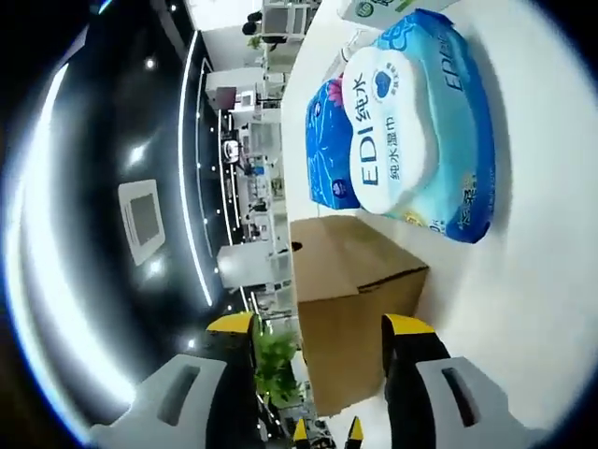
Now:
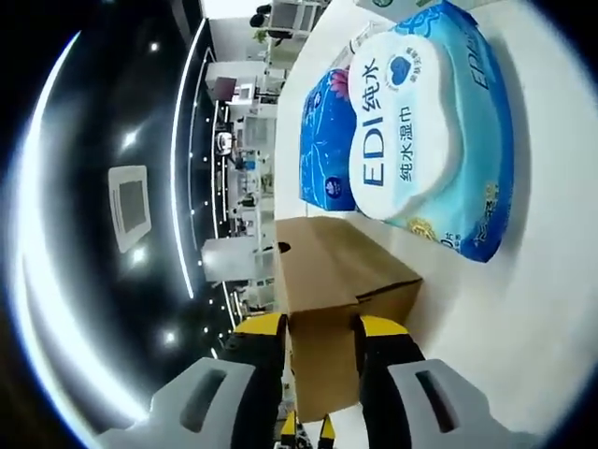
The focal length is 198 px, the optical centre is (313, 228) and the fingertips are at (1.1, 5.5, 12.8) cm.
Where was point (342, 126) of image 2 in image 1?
[341, 133]
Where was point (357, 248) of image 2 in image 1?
[365, 242]
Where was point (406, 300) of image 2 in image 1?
[416, 287]
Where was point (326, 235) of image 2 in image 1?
[337, 232]
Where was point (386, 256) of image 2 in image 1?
[392, 247]
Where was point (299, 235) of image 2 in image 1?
[312, 234]
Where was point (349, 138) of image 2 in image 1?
[348, 145]
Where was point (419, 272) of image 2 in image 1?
[424, 260]
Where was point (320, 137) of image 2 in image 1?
[323, 143]
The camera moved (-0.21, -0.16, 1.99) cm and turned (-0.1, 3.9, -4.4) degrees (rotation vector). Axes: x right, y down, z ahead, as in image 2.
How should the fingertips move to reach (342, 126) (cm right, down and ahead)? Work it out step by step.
Match in image 1: (341, 133)
Lens distortion: small
With the camera's turn undone = (341, 133) rotated by (0.1, -3.9, 4.4) degrees = (335, 135)
Parallax in y = 135 - 126 = 9 px, too small to triangulate
Depth ≈ 15.0 cm
Right of the camera ≈ 2.5 cm
Down from the camera ≈ -8.6 cm
From the fingertips = (right, down, depth) - fingertips = (2.5, -8.6, 15.0) - (1.1, 5.5, 12.8) = (1.4, -14.1, 2.2) cm
Between the fingers? no
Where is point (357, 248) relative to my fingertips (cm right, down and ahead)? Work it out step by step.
Match in image 1: (365, 242)
Lens distortion: small
With the camera's turn undone = (365, 242) rotated by (0.1, -3.9, 4.4) degrees = (350, 245)
Parallax in x = 350 - 357 = -7 px, too small to triangulate
Depth ≈ 17.9 cm
Right of the camera ≈ 4.1 cm
Down from the camera ≈ 1.9 cm
From the fingertips = (right, down, depth) - fingertips = (4.1, 1.9, 17.9) - (1.1, 5.5, 12.8) = (3.0, -3.6, 5.1) cm
Between the fingers? no
